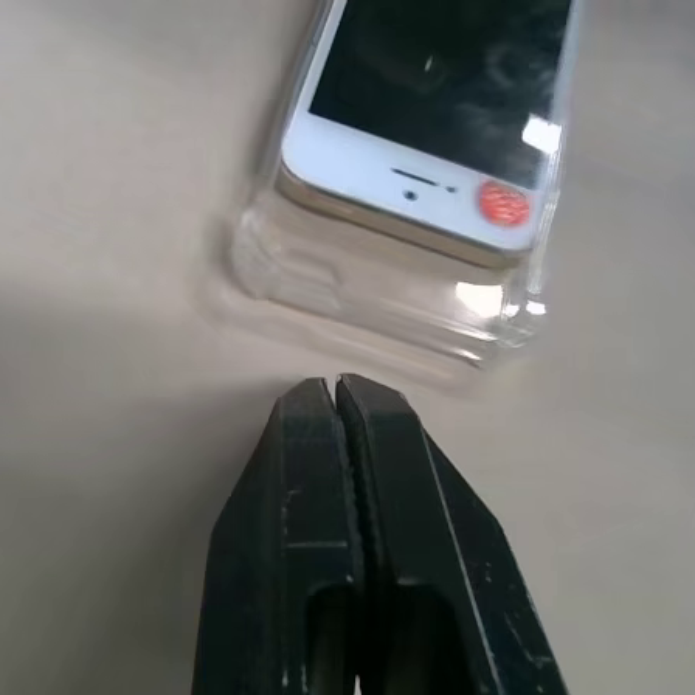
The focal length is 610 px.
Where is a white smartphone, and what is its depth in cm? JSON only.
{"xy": [424, 135], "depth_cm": 11.2}
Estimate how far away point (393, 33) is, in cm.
11.8
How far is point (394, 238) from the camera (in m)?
0.111
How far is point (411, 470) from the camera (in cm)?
6.7
